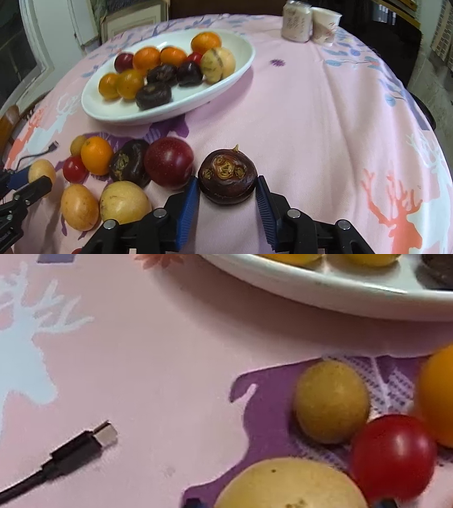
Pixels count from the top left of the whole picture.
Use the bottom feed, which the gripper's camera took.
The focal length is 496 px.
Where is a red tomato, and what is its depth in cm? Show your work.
Location: (393, 455)
Edges: (350, 458), (437, 458)
Span in pixels = 437 - 350 = 87 px
Real span ≈ 2.8 cm
Distance from the camera = focal length * real span / span in pixels = 496 * 2.8 / 87 = 16.0 cm
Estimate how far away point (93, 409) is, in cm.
18.1
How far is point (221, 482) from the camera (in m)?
0.164
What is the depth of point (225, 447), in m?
0.173
